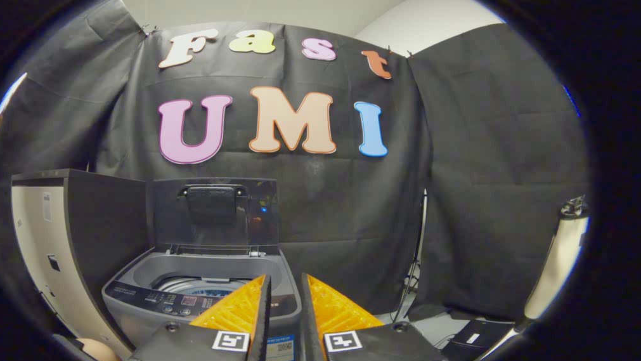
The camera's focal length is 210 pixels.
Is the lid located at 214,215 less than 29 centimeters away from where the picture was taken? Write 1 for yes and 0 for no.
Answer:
0
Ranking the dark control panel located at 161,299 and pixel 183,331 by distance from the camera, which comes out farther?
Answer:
the dark control panel located at 161,299
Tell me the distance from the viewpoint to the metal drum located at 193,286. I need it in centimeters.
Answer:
~40.9 centimeters
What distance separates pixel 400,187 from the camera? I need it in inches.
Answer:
~34.8 inches
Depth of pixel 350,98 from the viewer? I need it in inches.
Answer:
~33.0 inches
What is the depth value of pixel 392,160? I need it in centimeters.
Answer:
~88.5 centimeters
